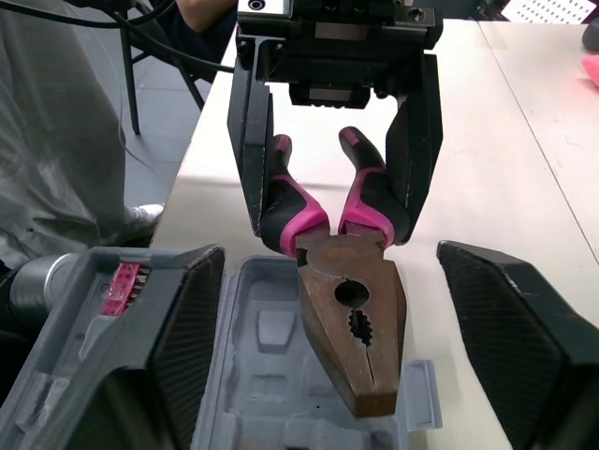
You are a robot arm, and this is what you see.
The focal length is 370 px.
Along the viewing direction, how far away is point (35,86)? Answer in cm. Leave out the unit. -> 65.9
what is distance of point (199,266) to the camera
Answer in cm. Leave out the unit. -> 8.8
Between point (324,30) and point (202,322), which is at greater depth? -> point (324,30)
